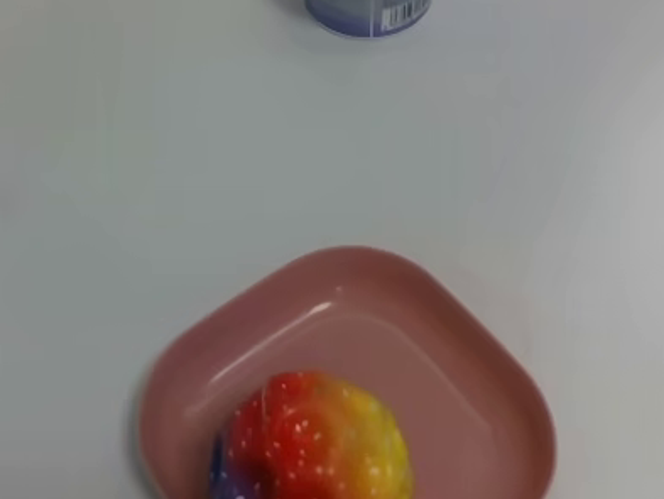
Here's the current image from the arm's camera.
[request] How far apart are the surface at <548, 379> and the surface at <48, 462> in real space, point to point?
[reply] ~19.5 centimetres
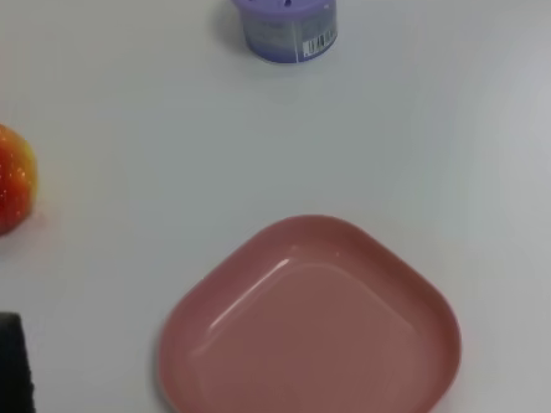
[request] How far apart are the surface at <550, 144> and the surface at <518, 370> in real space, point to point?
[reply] ~15.1 centimetres
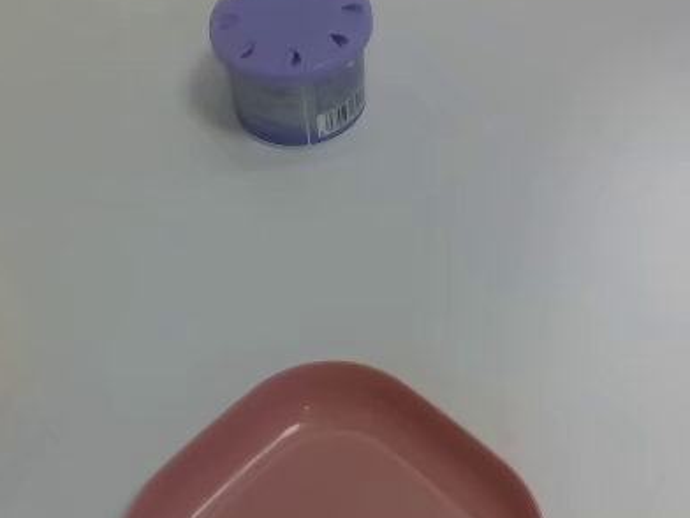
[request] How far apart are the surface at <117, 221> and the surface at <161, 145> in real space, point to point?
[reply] ~5.2 centimetres
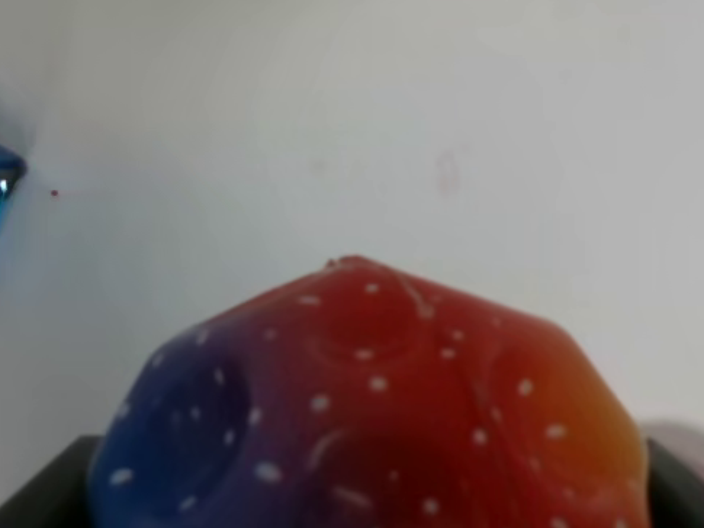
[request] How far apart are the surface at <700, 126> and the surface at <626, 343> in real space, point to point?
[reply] ~8.5 centimetres
